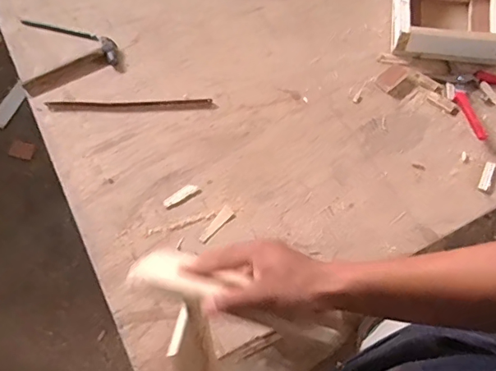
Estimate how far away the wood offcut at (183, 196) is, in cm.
77.8
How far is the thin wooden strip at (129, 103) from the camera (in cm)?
84.7
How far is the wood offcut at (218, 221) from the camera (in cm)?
76.0
